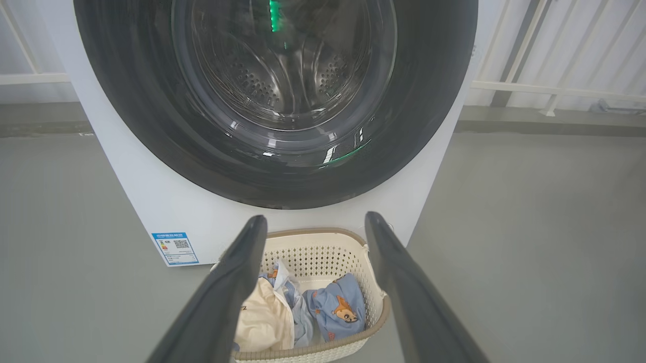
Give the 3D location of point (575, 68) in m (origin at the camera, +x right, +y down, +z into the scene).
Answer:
(1.250, -0.541, 1.183)

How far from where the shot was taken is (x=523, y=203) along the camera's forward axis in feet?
2.695

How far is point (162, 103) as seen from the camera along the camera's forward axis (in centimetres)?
33.3

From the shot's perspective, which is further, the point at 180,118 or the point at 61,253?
the point at 61,253

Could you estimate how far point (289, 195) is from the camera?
0.428 meters

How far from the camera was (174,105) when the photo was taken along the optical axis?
342mm

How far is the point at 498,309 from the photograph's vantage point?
1.705ft

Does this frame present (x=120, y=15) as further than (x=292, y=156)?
No

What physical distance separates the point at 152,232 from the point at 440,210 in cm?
75.1

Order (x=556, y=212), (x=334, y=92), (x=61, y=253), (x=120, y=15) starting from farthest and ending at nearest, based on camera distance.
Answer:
(x=556, y=212), (x=61, y=253), (x=334, y=92), (x=120, y=15)

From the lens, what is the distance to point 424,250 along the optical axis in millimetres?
639

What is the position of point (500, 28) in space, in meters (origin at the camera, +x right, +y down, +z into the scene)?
(0.834, -0.694, 1.138)

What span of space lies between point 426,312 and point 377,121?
0.351 m

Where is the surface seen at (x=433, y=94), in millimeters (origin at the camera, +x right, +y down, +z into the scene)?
(155, -115, 348)

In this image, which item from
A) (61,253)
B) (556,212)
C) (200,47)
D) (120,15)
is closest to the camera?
(120,15)

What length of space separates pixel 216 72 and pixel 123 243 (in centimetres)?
52.0

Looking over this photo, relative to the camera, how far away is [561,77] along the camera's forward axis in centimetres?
124.5

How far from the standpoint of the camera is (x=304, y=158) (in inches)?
16.64

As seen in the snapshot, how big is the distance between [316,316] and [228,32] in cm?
47.4

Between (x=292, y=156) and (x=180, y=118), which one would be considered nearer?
(x=180, y=118)

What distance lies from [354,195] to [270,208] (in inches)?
6.46

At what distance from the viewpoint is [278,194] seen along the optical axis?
425 millimetres

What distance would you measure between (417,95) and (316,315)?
0.392m
